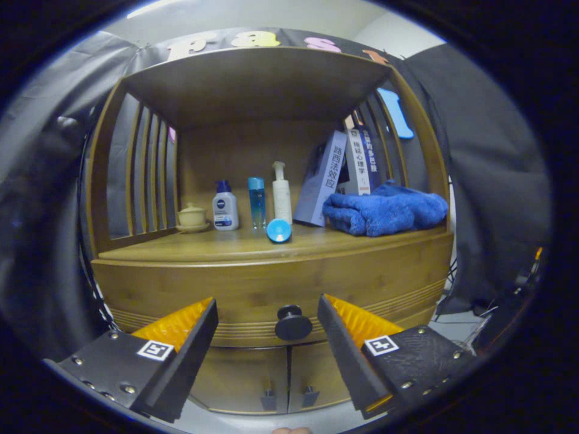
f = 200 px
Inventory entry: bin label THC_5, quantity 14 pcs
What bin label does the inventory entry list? The bin label is THC_5.
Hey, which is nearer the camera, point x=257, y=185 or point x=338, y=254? point x=338, y=254
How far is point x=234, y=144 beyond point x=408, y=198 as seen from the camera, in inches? 12.0 in
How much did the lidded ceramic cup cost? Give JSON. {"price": null, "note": "can't tell the cost from a photo"}
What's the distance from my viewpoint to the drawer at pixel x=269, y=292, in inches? 7.8 in
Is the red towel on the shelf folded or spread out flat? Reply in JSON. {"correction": "the towel is blue, not red", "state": "bunched or folded up, not spread flat"}
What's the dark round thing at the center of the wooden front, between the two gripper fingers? a drawer knob
